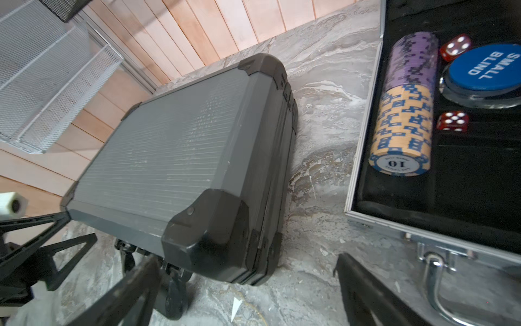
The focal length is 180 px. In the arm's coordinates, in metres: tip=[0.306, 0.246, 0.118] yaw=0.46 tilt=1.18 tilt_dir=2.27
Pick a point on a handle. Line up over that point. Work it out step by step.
Handle: at (435, 263)
Where the gripper would land: (308, 285)
Gap right in the picture ~ 0.092 m
Gap up in the picture ~ 0.007 m
Picture right, in the arm's axes = (cos(yaw), sin(yaw)) = (cos(0.46), sin(0.46)) = (0.896, 0.444)
Picture up, in the arm's axes = (-sin(yaw), cos(yaw)) = (-0.444, 0.896)
Move = gap right * picture right + gap up * picture up = 0.092 * (0.896, 0.444) + 0.007 * (-0.444, 0.896) = (0.079, 0.047) m
New position = tip + move = (0.306, 0.246) + (0.079, 0.047) = (0.385, 0.293) m
Distance to move = sqrt(0.079**2 + 0.047**2) = 0.092 m
Lined up to begin with (within 0.02 m)? 0.092 >= 0.02, so no
